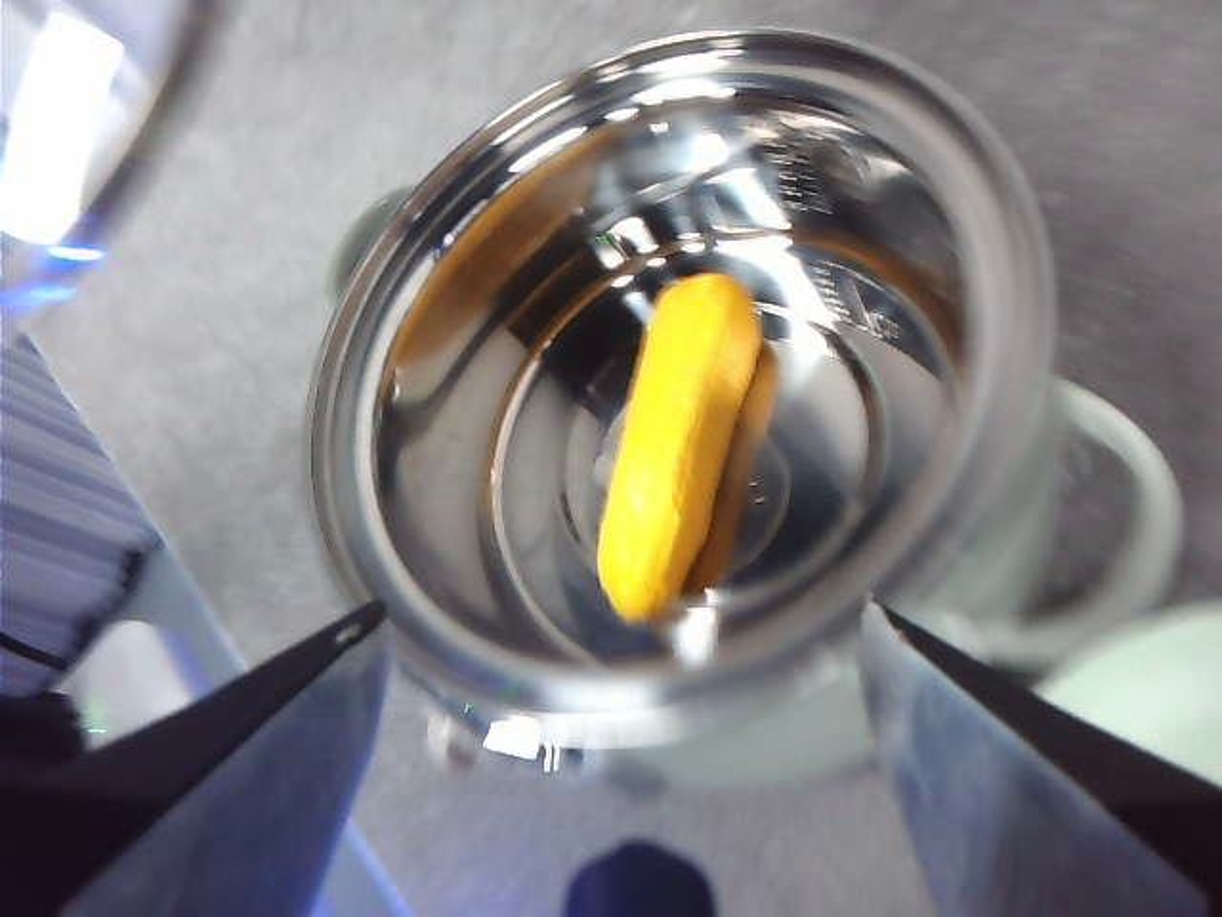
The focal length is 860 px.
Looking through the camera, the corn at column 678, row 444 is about 29.6 cm away.
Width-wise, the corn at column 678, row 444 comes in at 3.9 cm.
